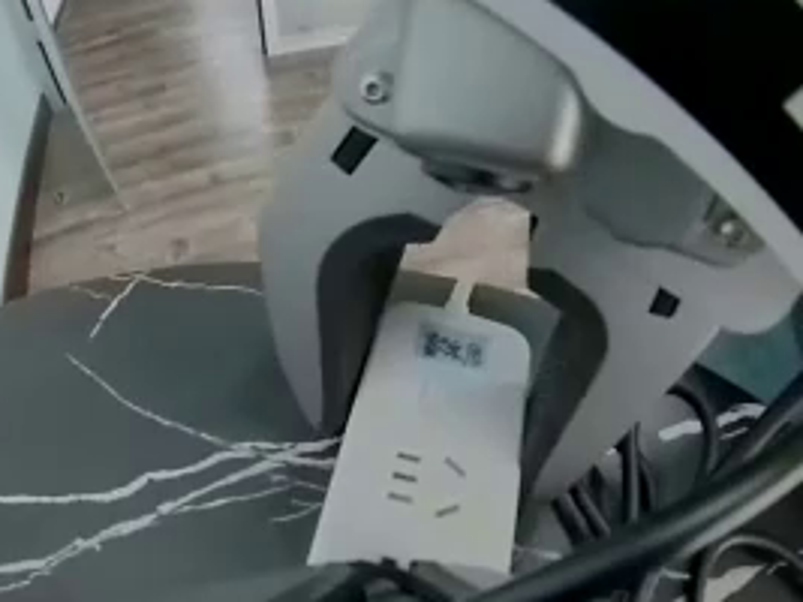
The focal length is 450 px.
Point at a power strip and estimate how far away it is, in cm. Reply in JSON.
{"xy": [425, 480], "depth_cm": 12.8}
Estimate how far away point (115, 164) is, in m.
1.33
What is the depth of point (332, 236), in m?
0.12
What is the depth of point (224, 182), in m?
1.29
